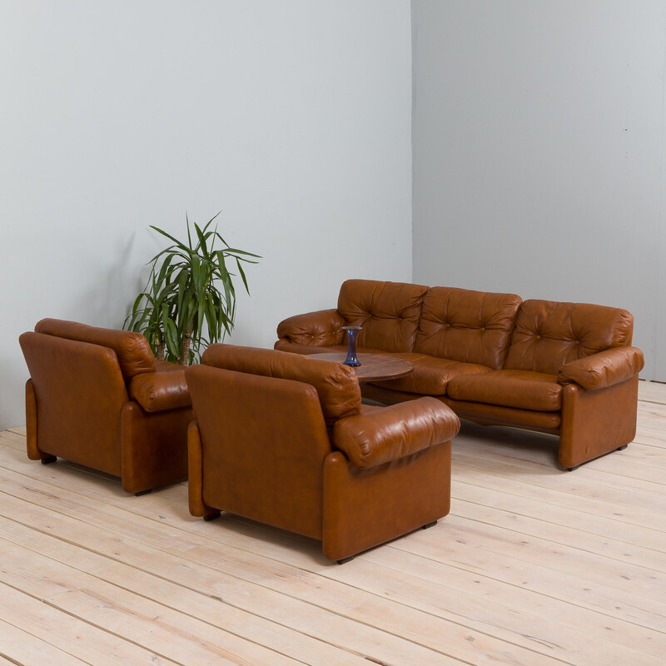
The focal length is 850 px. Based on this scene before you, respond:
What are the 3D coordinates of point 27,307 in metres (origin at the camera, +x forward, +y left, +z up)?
(5.53, 1.98, 0.16)

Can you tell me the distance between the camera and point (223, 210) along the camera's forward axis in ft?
21.6

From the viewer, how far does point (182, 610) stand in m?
3.08

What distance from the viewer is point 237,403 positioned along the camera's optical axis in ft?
11.7

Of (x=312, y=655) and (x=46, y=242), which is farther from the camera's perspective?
(x=46, y=242)

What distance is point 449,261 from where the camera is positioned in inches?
320

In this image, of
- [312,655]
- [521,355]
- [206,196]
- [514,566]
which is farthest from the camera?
[206,196]

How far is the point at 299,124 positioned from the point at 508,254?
2201mm

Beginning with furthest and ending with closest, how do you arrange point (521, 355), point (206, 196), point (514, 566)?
1. point (206, 196)
2. point (521, 355)
3. point (514, 566)

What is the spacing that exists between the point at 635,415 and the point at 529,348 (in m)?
0.76

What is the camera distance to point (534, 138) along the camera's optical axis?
24.2 feet

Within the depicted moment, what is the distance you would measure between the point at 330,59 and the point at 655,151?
9.12 feet

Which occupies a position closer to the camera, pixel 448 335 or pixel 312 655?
pixel 312 655

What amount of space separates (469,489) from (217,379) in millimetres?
1536

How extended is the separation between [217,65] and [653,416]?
159 inches

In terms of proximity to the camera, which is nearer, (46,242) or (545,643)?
(545,643)

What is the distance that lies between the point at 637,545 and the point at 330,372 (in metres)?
1.53

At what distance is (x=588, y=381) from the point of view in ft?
14.7

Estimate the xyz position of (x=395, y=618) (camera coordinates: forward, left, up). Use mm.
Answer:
(3006, -219, -1005)

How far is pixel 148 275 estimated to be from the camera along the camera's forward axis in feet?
20.1

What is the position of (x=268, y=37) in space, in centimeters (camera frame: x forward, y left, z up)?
(677, 51, 234)

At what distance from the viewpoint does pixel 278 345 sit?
6008 millimetres

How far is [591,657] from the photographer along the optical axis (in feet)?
8.96
